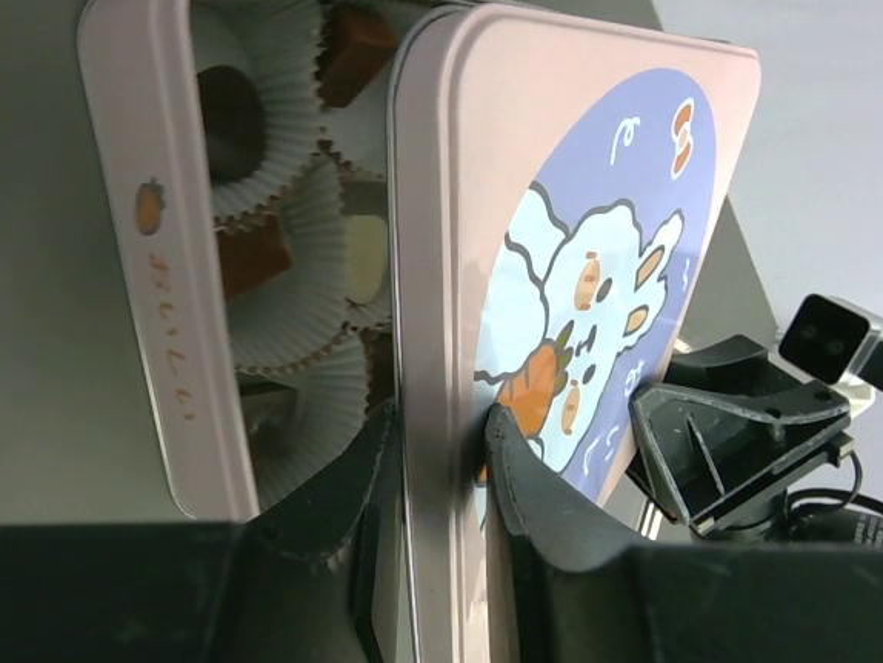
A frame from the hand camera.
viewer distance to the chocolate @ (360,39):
193 millimeters
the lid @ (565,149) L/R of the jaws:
right
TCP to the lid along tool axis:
38 millimeters
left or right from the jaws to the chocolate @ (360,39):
left
